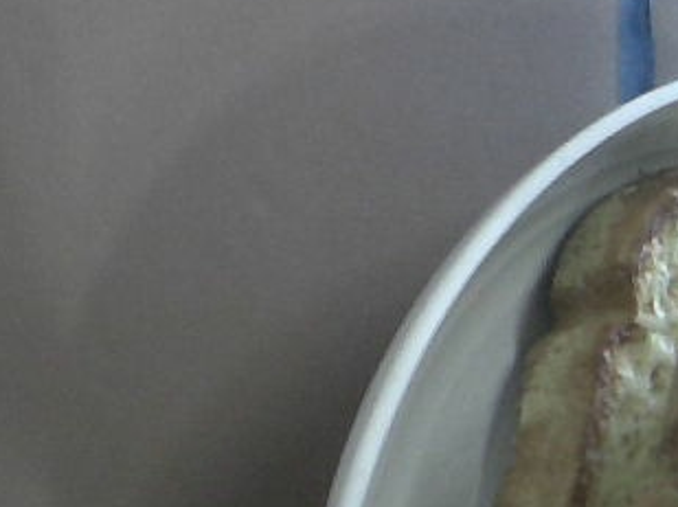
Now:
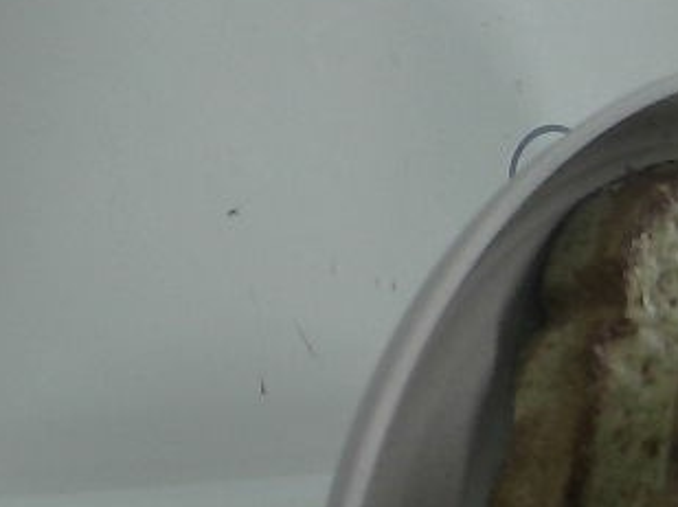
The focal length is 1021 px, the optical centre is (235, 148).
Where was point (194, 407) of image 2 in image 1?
out of view
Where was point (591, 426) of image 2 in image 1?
moved
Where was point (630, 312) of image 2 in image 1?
moved
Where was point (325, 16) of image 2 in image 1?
out of view
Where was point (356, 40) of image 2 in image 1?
out of view
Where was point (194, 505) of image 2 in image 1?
out of view
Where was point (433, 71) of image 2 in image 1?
out of view
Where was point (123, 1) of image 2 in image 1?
out of view
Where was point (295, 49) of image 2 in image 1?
out of view
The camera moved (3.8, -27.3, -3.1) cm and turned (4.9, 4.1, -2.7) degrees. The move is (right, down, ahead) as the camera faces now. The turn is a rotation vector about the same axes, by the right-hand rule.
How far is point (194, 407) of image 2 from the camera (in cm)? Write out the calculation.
Same point in image 1: out of view, so can't triangulate
Depth by eye ≈ 27.1 cm
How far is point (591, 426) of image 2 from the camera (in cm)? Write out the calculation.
Same point in image 1: it moved, so can't triangulate
Depth by eye ≈ 15.9 cm
